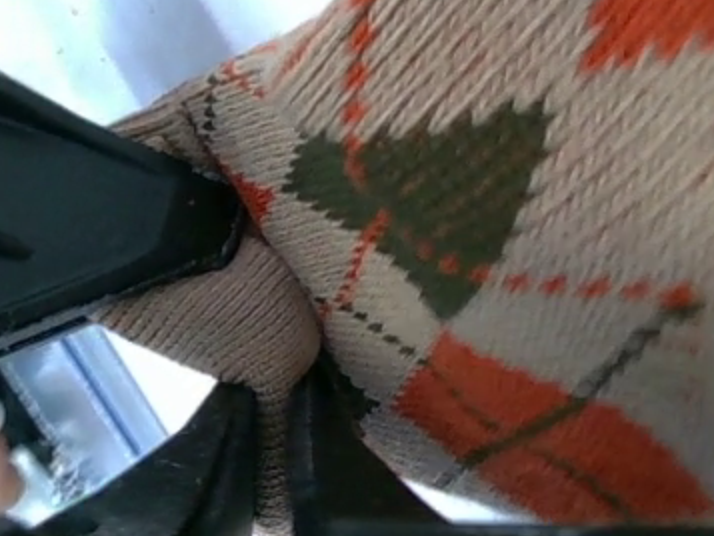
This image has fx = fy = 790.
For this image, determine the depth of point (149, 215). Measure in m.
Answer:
0.125 m.
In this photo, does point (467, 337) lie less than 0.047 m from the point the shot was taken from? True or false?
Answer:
false
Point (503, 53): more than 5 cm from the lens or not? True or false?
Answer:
true
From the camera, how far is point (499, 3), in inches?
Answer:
The camera is 2.9 in from point (499, 3).
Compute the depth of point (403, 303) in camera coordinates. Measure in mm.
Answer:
Estimated at 113 mm.
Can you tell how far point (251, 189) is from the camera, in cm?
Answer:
I'd estimate 12.3 cm.
